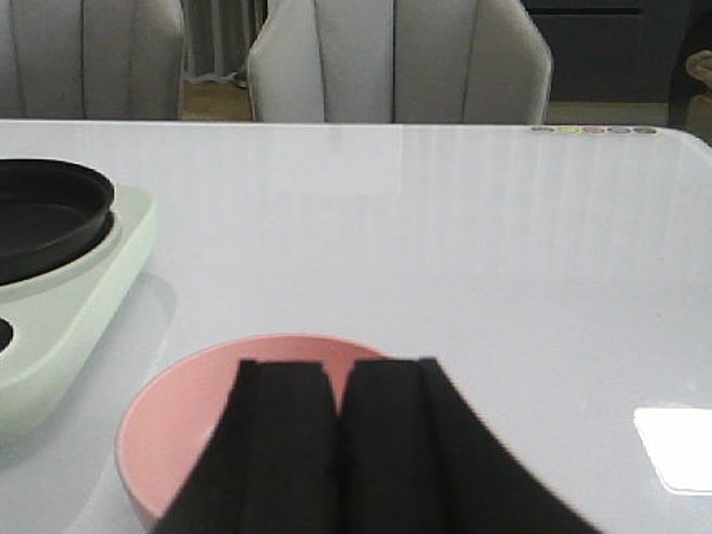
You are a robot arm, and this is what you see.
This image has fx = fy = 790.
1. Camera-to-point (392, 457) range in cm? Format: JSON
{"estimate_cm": 9.6}
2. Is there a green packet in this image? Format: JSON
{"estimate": false}
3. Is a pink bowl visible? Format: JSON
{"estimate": true}
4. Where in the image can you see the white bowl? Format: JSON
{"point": null}
